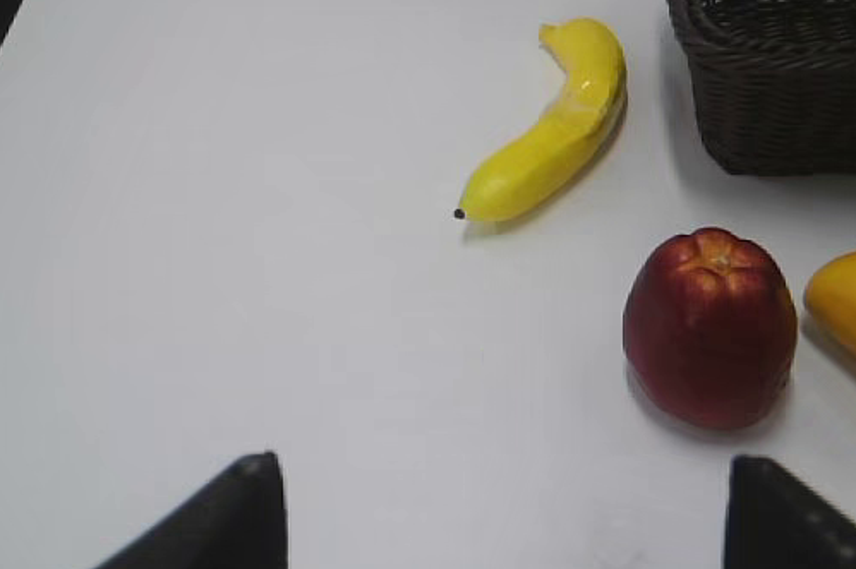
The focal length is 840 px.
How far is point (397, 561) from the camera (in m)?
0.336
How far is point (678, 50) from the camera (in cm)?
52.5
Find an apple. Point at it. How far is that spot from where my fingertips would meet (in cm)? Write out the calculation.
Where the fingertips would meet: at (499, 511), depth: about 12.0 cm
Apple: at (711, 328), depth: about 32.0 cm
Forward = object depth - fingertip depth = 32.0 - 12.0 = 20.0 cm
Right of the fingertips: about 8.4 cm
Down from the fingertips: about -1.7 cm
Total distance = sqrt(forward^2 + right^2 + down^2) = sqrt(20.0^2 + 8.4^2 + (-1.7)^2) = 21.8 cm
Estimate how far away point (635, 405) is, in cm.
37.2
